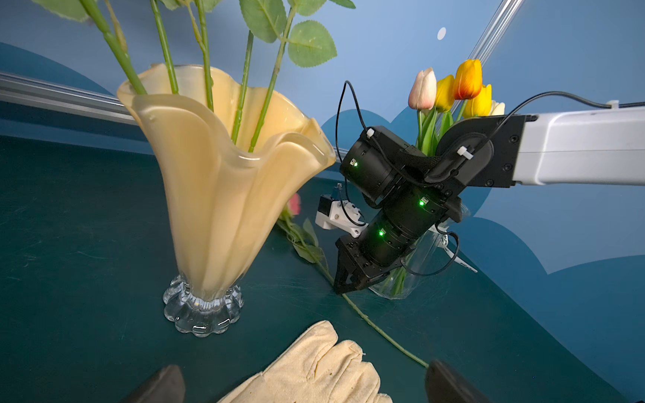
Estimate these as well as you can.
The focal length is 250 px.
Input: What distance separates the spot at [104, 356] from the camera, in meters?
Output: approximately 0.202 meters
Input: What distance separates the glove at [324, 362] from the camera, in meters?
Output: approximately 0.278 meters
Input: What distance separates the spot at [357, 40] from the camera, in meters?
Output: approximately 0.589 meters
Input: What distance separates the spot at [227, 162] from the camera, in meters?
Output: approximately 0.141 meters
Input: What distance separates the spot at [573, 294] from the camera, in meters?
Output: approximately 0.584 meters
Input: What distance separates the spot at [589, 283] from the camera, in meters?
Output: approximately 0.568 meters
